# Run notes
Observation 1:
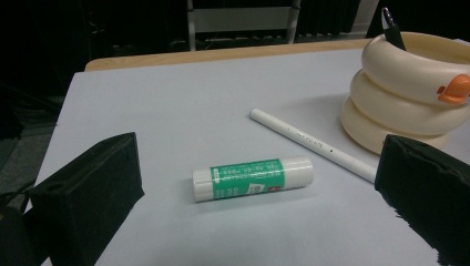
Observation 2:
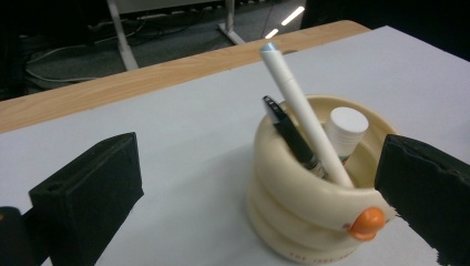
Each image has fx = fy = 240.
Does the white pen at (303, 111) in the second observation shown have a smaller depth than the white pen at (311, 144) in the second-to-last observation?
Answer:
yes
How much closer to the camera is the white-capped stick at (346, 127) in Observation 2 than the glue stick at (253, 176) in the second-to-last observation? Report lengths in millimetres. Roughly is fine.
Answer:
30
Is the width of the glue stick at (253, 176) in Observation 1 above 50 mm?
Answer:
no
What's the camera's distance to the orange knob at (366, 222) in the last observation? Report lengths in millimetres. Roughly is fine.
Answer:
122
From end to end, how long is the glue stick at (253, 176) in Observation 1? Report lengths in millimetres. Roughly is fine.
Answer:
96
